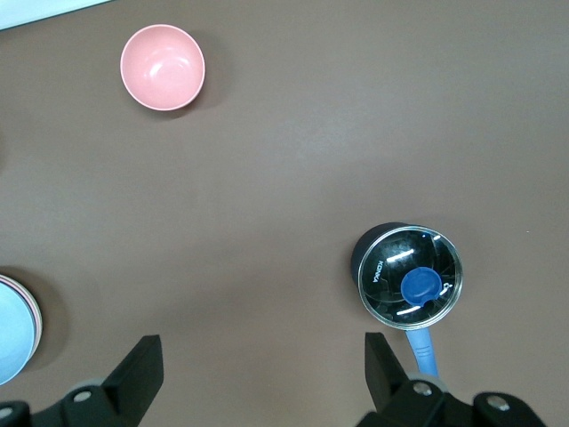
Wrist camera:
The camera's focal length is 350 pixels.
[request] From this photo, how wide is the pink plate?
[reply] Approximately 13.3 centimeters
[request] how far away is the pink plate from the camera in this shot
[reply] Approximately 58.3 centimeters
